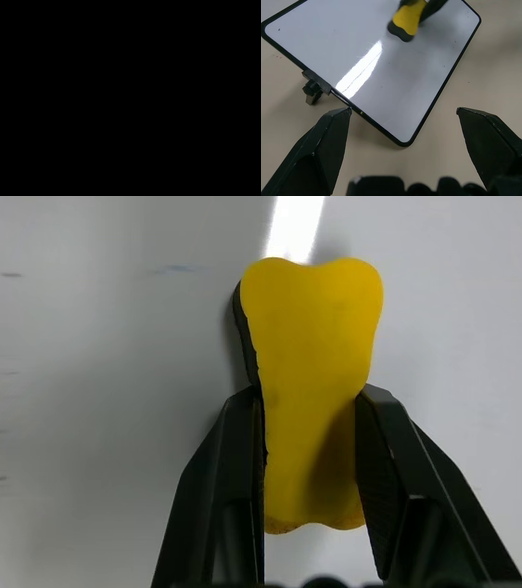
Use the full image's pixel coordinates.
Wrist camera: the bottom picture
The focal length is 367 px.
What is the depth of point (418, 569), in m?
0.066
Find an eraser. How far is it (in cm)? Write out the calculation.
Location: (310, 412)
Endpoints: (311, 266), (311, 522)
Size in the image = 522 - 266 = 256 px
Actual size ≈ 6.2 cm
Distance = focal length * actual size / size in the image = 367 * 6.2 / 256 = 8.9 cm
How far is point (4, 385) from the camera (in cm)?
9.4
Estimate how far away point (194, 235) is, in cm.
9.7
